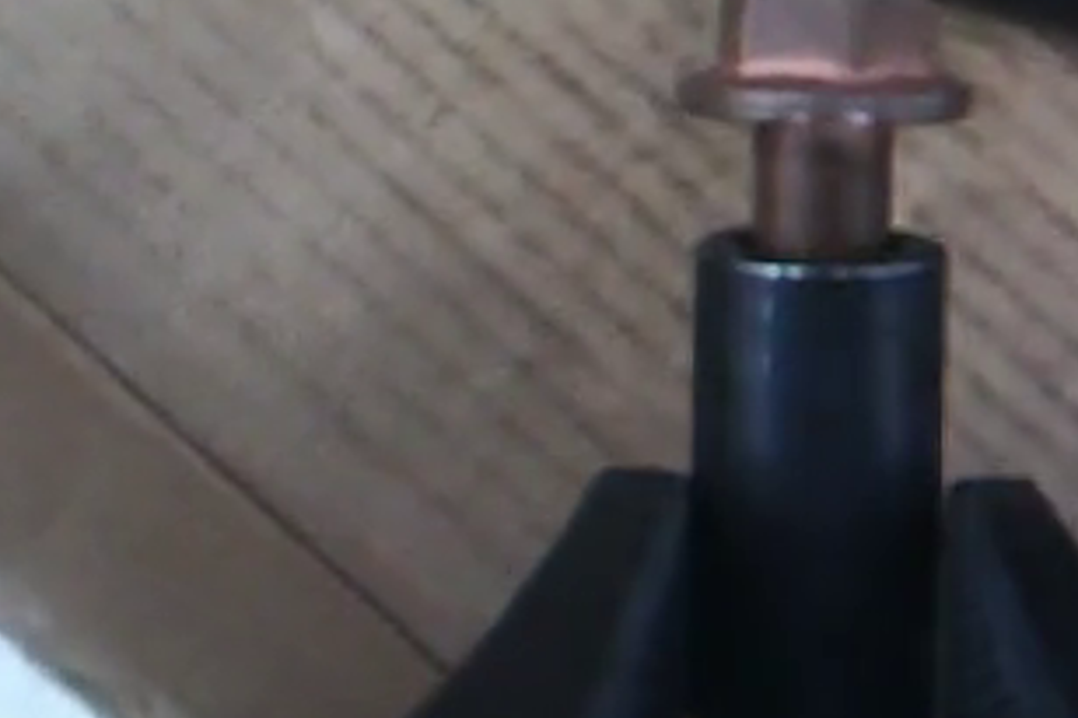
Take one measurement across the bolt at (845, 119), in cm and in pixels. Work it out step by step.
Physical size ≈ 1.5 cm
Edges: (722, 119), (950, 119)
Size in pixels = 950 − 722 = 228 px
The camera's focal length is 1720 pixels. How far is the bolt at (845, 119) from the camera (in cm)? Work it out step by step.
Distance = focal length × physical size / size in pixels = 1720 × 1.5 / 228 = 11.3 cm
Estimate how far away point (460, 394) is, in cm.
14.8
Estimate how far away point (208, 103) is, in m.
0.150
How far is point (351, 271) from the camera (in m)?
0.149
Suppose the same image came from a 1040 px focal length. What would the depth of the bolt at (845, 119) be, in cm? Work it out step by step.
Distance = focal length × physical size / size in pixels = 1040 × 1.5 / 228 = 6.8 cm
